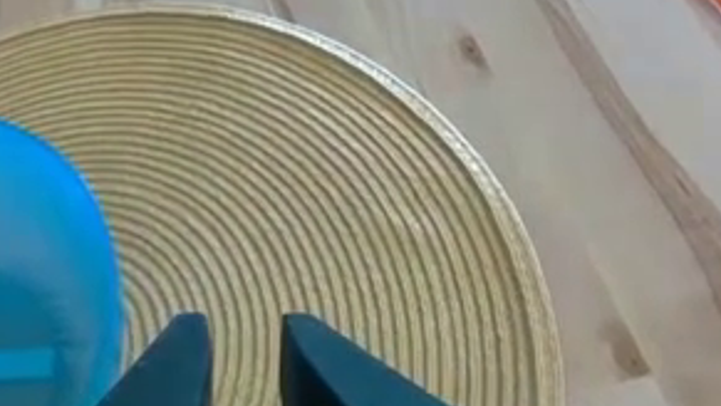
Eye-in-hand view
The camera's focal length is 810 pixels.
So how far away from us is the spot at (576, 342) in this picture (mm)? The camera is 305 millimetres from the spot at (576, 342).
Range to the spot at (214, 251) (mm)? Its depth is about 326 millimetres.
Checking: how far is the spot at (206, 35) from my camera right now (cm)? Close to 38.2 centimetres.
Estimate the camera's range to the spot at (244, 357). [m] The depth is 0.302 metres.
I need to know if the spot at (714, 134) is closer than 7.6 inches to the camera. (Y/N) N
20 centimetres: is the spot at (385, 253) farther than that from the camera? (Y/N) Y
